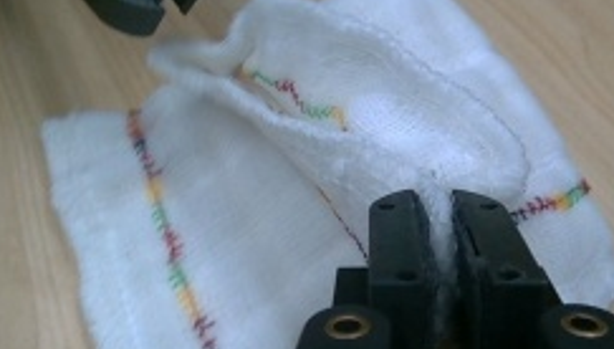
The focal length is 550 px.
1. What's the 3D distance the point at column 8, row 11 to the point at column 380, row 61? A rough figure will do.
I'd say 19 centimeters.
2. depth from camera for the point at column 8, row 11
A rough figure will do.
Roughly 25 centimeters from the viewpoint.
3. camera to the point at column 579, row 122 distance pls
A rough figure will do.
About 20 centimeters.
